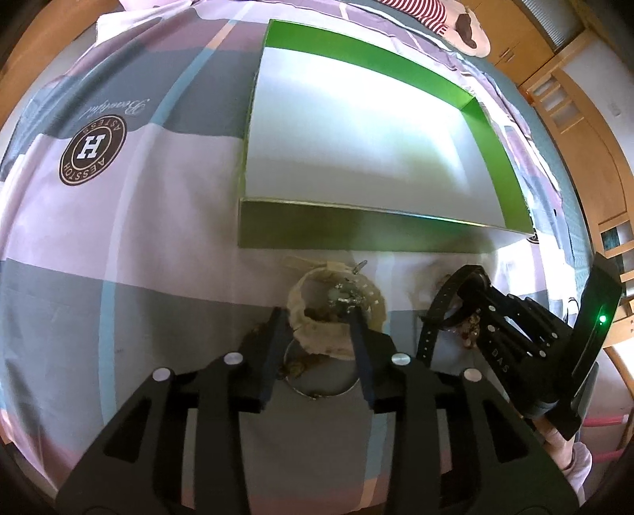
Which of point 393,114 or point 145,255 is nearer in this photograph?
point 145,255

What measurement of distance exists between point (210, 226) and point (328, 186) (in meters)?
0.097

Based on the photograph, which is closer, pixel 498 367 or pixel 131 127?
pixel 498 367

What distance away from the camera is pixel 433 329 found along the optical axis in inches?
6.69

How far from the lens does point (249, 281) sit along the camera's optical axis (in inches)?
6.14

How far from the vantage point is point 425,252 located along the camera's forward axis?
210 mm

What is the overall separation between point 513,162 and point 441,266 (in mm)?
369

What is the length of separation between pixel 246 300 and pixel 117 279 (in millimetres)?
95

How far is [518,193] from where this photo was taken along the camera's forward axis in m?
0.194

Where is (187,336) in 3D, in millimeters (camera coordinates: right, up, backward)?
(-82, -53, -133)

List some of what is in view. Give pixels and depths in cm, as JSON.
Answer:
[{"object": "cream watch", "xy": [336, 313], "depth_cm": 16.0}]

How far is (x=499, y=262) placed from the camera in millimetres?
250

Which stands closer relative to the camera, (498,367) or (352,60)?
(498,367)

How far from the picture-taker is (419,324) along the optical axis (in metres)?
0.189

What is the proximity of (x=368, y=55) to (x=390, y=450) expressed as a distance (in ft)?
1.247

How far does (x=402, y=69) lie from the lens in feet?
0.674

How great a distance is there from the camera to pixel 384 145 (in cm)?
23.1

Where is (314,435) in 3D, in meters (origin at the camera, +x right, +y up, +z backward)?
(-0.002, -0.132, -0.139)
